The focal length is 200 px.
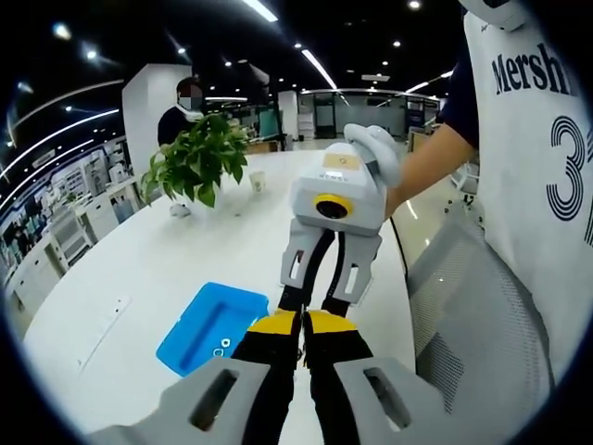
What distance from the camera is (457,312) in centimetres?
19.8

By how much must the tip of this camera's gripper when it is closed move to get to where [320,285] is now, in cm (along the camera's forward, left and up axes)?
(23.9, -3.2, -5.4)

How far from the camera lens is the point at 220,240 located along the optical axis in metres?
0.510

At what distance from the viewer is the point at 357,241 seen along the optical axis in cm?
16.7

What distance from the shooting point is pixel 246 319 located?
291 mm

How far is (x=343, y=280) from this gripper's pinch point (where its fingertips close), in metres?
0.053

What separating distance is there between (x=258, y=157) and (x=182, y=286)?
1.394 meters

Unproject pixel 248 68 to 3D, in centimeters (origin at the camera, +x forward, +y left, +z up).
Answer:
(126.3, 45.4, 136.4)

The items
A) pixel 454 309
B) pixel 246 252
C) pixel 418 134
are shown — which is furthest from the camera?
pixel 418 134

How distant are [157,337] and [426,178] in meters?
0.506

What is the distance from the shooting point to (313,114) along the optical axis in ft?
19.098

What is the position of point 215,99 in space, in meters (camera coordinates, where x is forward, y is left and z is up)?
(4.332, 2.411, 3.526)

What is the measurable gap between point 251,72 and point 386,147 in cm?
181.9

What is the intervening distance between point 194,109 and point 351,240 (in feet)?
4.967

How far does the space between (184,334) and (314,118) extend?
22.297 feet

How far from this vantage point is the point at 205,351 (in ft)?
0.761

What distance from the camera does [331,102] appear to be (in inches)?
215.64

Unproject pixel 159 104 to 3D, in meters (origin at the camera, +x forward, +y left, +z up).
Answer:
(2.295, 2.495, 2.129)

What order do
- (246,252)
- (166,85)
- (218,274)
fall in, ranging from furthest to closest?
1. (166,85)
2. (246,252)
3. (218,274)

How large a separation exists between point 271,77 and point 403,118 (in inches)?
207.62

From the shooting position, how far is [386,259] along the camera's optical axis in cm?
39.4

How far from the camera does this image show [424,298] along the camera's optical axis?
0.285 metres

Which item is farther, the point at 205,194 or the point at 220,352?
the point at 205,194

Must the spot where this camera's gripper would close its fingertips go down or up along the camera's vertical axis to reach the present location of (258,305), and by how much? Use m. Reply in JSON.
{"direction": "down", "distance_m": 0.067}

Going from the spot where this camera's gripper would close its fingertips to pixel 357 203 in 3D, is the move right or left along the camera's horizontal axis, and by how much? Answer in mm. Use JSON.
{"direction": "right", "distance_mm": 33}

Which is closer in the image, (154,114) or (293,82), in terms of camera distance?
(154,114)

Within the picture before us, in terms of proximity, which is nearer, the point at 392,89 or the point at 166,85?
the point at 166,85
